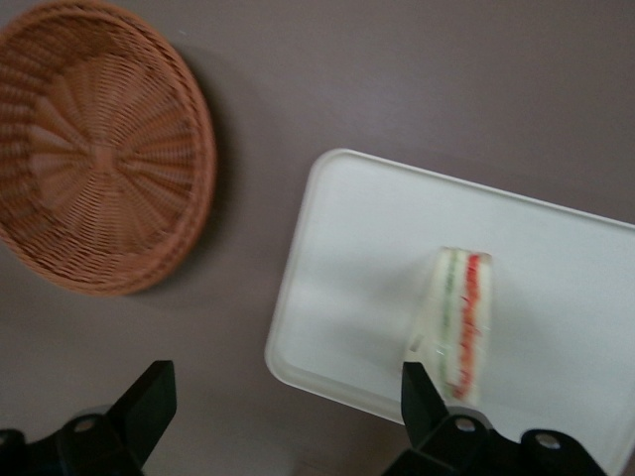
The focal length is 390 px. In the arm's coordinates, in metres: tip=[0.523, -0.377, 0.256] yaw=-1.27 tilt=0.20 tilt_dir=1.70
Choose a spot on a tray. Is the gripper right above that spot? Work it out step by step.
Tray: pixel (348, 297)
Where the gripper would land: (353, 261)
Error right in the image ≈ -0.006 m
Error up in the image ≈ -0.039 m
Image right, in the arm's axes = (cos(yaw), sin(yaw)) = (cos(-1.27), sin(-1.27)) = (0.296, -0.955)
Image up, in the arm's axes = (-sin(yaw), cos(yaw)) = (0.955, 0.296)
Move = error right × image right + error up × image up = -0.006 × (0.296, -0.955) + (-0.039) × (0.955, 0.296) = (-0.039, -0.006) m
Goal = tip + move = (0.523, -0.377) + (-0.039, -0.006) = (0.484, -0.383) m
Distance to move = √((-0.039)² + (-0.006)²) = 0.039 m
Lined up (within 0.02 m)? 0.039 ≥ 0.02, so no
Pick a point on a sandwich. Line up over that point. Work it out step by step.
Sandwich: pixel (457, 327)
Where the gripper would land: (353, 261)
Error right in the image ≈ 0.107 m
Error up in the image ≈ -0.067 m
Image right, in the arm's axes = (cos(yaw), sin(yaw)) = (cos(-1.27), sin(-1.27)) = (0.296, -0.955)
Image up, in the arm's axes = (-sin(yaw), cos(yaw)) = (0.955, 0.296)
Move = error right × image right + error up × image up = 0.107 × (0.296, -0.955) + (-0.067) × (0.955, 0.296) = (-0.032, -0.122) m
Goal = tip + move = (0.523, -0.377) + (-0.032, -0.122) = (0.491, -0.499) m
Distance to move = √((-0.032)² + (-0.122)²) = 0.126 m
Lined up before the move (within 0.02 m)? 0.126 ≥ 0.02, so no
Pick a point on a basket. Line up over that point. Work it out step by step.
Basket: pixel (95, 150)
Where the gripper would land: (353, 261)
Error right in the image ≈ -0.291 m
Error up in the image ≈ 0.122 m
Image right, in the arm's axes = (cos(yaw), sin(yaw)) = (cos(-1.27), sin(-1.27)) = (0.296, -0.955)
Image up, in the arm's axes = (-sin(yaw), cos(yaw)) = (0.955, 0.296)
Move = error right × image right + error up × image up = -0.291 × (0.296, -0.955) + 0.122 × (0.955, 0.296) = (0.030, 0.314) m
Goal = tip + move = (0.523, -0.377) + (0.030, 0.314) = (0.553, -0.063) m
Distance to move = √(0.030² + 0.314²) = 0.315 m
Lined up before the move (within 0.02 m)? 0.315 ≥ 0.02, so no
